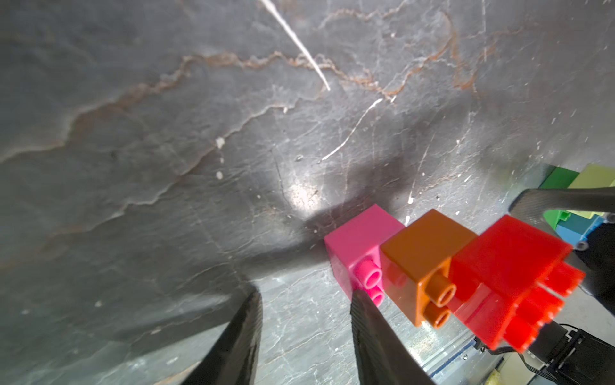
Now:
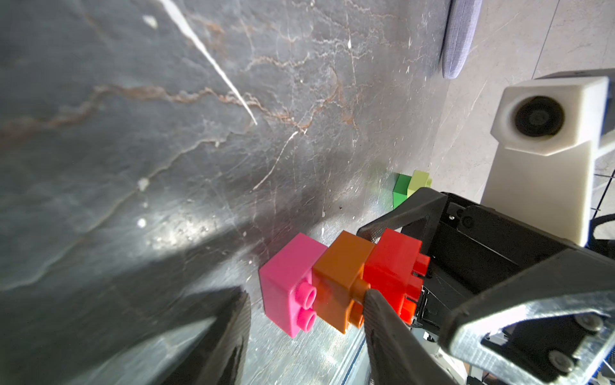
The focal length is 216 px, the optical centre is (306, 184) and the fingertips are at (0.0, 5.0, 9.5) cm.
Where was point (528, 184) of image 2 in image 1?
out of view
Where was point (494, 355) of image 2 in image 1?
out of view
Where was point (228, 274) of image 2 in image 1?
[293, 236]
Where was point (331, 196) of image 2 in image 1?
[425, 181]
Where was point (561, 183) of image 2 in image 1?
out of view
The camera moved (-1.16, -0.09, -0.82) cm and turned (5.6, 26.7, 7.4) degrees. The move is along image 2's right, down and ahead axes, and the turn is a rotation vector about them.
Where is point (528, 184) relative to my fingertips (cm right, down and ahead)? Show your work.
Match in image 1: out of view, so can't triangulate
Depth ≈ 12.8 cm
Right of the camera = (x - centre x) * depth / focal length = (528 - 306) * 12.8 / 216 = 13.2 cm
Down from the camera = (y - centre y) * depth / focal length = (184 - 184) * 12.8 / 216 = 0.0 cm
From the fingertips = (right, down, depth) - fingertips = (13.2, 0.0, 12.8) - (0.0, 5.0, 9.5) = (13.2, -5.0, 3.3) cm
Is that point where the fingertips would close? no
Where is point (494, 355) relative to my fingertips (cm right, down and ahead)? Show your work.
Match in image 1: out of view, so can't triangulate
Depth ≈ 9.0 cm
Right of the camera ≈ 7.9 cm
Down from the camera ≈ 6.7 cm
From the fingertips = (right, down, depth) - fingertips = (7.9, 6.7, 9.0) - (0.0, 5.0, 9.5) = (7.9, 1.7, -0.5) cm
Is that point where the fingertips would close? no
